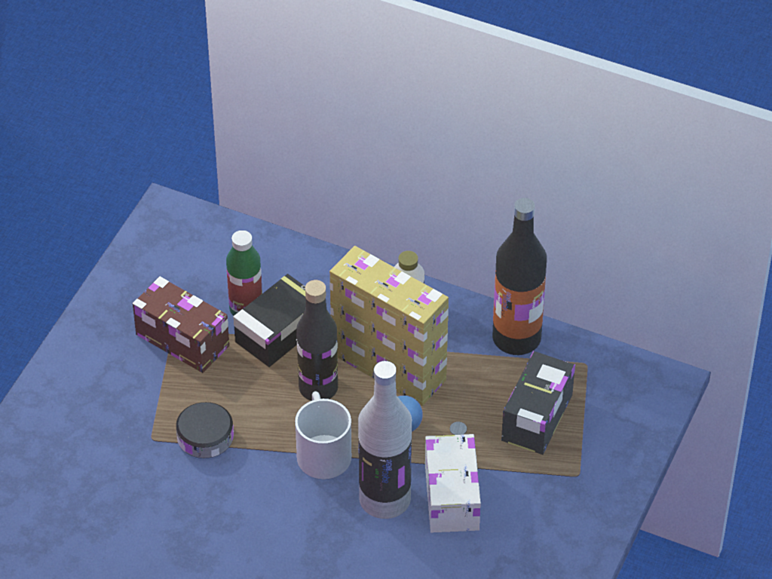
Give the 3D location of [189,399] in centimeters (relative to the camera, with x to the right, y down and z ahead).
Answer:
(-29.7, 16.7, 401.5)

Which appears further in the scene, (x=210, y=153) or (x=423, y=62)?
(x=210, y=153)

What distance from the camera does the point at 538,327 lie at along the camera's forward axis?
159.37 inches

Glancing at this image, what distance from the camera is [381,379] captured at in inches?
144.29

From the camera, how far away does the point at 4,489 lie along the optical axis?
153.89 inches

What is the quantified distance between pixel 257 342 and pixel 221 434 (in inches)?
6.98

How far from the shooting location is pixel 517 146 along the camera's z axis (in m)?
4.234

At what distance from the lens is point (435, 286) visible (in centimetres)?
416.5

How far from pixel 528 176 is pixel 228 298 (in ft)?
1.745

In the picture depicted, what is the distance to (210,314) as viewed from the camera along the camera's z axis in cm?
402.4

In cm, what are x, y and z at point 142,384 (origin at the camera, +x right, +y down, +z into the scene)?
(-37.0, 14.4, 403.8)

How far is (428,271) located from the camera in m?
4.561

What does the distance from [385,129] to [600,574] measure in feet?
2.984

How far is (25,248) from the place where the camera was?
5282mm

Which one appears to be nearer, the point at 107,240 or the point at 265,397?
the point at 265,397

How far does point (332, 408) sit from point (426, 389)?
0.159 metres

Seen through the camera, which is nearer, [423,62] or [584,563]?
[584,563]
